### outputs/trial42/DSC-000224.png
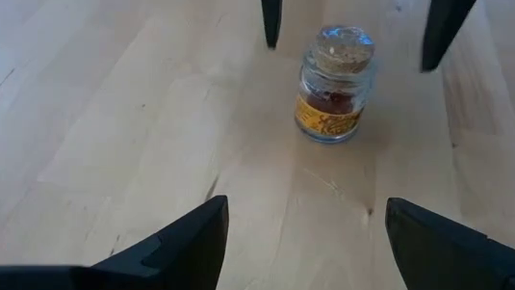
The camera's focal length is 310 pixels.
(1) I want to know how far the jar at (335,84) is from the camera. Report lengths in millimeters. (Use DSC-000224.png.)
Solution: 155mm
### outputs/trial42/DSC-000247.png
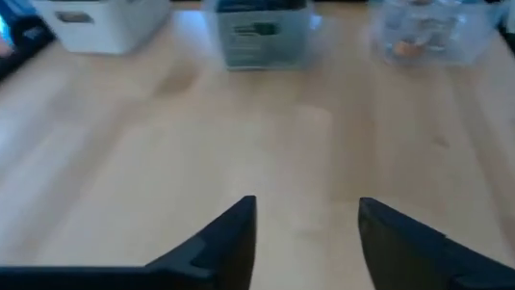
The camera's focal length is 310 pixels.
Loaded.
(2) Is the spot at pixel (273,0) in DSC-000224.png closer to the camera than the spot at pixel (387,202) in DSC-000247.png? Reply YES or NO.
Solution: YES
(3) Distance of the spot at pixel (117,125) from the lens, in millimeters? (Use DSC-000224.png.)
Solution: 200mm
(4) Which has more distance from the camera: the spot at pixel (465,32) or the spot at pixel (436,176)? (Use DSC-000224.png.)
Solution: the spot at pixel (465,32)
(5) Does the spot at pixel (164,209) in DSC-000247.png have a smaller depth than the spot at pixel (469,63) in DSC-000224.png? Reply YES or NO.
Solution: NO
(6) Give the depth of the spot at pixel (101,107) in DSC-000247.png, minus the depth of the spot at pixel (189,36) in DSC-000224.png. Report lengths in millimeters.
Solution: 157mm
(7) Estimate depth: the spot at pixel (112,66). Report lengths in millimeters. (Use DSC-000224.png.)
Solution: 231mm
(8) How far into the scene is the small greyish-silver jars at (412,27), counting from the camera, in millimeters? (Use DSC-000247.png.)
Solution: 378mm
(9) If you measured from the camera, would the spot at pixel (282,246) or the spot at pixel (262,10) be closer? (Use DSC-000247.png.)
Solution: the spot at pixel (282,246)
